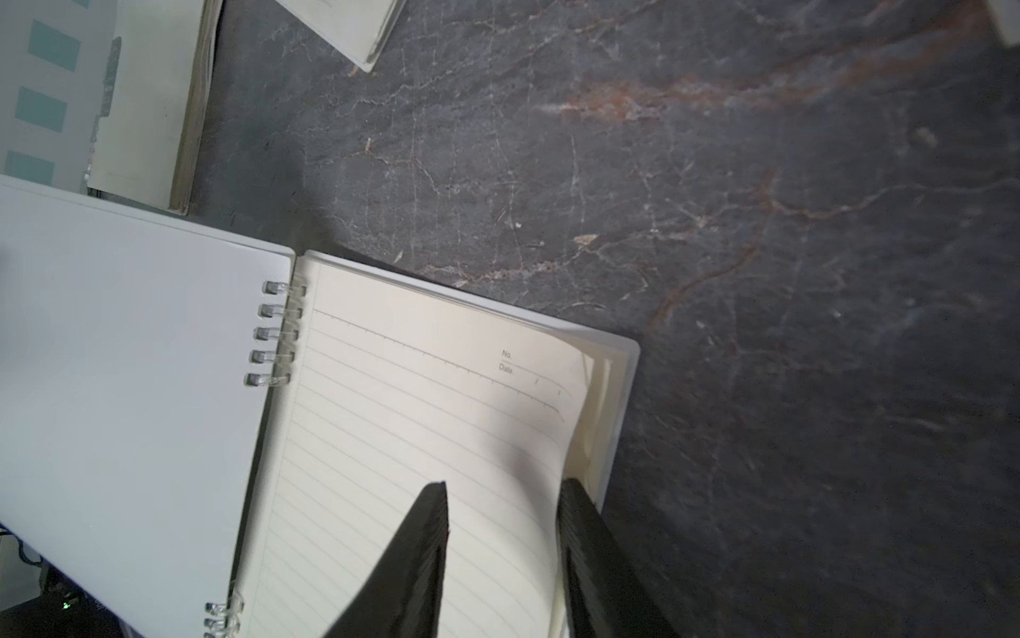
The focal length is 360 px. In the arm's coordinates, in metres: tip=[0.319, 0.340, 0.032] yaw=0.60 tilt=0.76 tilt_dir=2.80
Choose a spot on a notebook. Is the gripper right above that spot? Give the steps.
Notebook: pixel (161, 315)
Where the gripper would land: (533, 492)
Gap right in the picture ≈ -0.174 m
Gap up in the picture ≈ 0.056 m
Picture right, in the arm's axes = (cos(yaw), sin(yaw)) = (cos(0.60), sin(0.60)) = (0.825, 0.565)
Picture up, in the arm's axes = (-sin(yaw), cos(yaw)) = (-0.565, 0.825)
Move = gap right × picture right + gap up × picture up = -0.174 × (0.825, 0.565) + 0.056 × (-0.565, 0.825) = (-0.175, -0.052) m
Target = tip + move = (0.319, 0.340) + (-0.175, -0.052) = (0.144, 0.288) m
Length of the move = √((-0.175)² + (-0.052)²) = 0.183 m
Lined up (within 0.02 m)? 0.183 ≥ 0.02, so no
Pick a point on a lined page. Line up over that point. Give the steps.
Lined page: pixel (430, 391)
Where the gripper would land: (533, 492)
Gap right in the picture ≈ -0.041 m
Gap up in the picture ≈ 0.027 m
Picture right, in the arm's axes = (cos(yaw), sin(yaw)) = (cos(0.60), sin(0.60)) = (0.825, 0.565)
Picture up, in the arm's axes = (-sin(yaw), cos(yaw)) = (-0.565, 0.825)
Move = gap right × picture right + gap up × picture up = -0.041 × (0.825, 0.565) + 0.027 × (-0.565, 0.825) = (-0.049, -0.001) m
Target = tip + move = (0.319, 0.340) + (-0.049, -0.001) = (0.270, 0.339) m
Length of the move = √((-0.049)² + (-0.001)²) = 0.049 m
Lined up before the move (within 0.02 m)? 0.049 ≥ 0.02, so no
